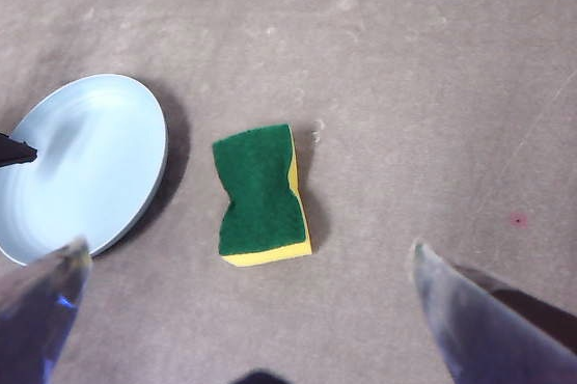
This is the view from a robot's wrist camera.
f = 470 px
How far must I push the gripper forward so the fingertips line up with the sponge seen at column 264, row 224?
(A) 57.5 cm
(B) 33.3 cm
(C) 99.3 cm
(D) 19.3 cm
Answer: D
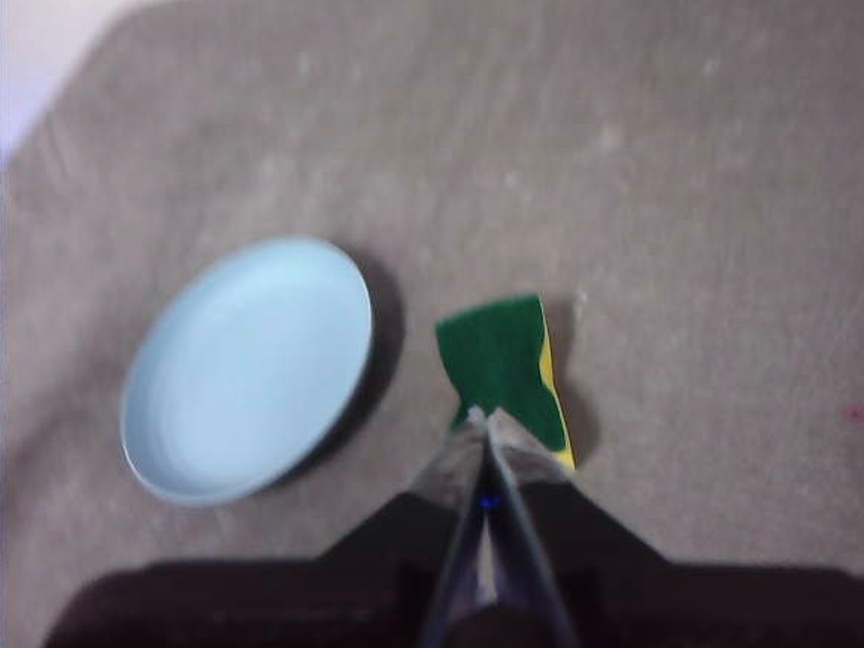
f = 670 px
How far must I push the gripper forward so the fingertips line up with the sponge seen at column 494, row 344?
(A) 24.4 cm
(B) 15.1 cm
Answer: A
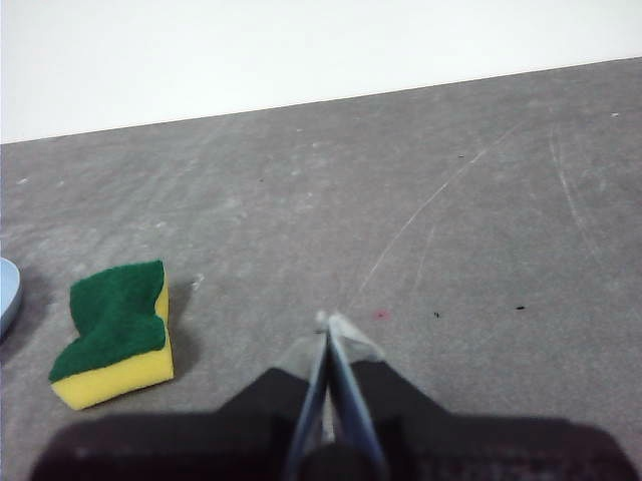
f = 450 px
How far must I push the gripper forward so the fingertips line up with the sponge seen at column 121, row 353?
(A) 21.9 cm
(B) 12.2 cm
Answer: B
